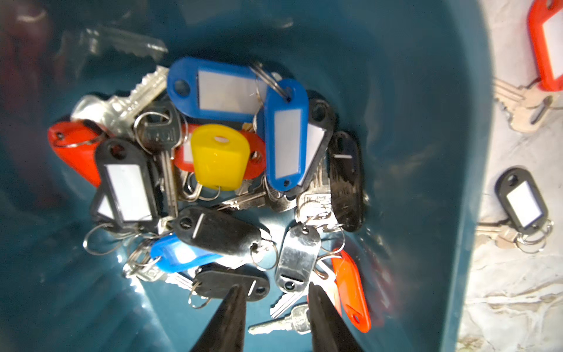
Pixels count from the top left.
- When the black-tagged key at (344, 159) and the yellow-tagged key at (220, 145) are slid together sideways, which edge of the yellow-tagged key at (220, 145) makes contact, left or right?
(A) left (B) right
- B
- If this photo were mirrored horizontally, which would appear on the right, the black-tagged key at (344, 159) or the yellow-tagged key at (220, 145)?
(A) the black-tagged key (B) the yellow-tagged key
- B
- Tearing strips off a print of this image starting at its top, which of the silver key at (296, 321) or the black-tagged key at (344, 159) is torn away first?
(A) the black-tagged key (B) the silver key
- A
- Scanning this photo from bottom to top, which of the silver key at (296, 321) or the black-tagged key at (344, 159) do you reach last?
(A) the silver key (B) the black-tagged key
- B
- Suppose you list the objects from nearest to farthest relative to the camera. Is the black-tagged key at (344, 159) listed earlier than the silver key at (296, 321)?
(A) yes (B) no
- A
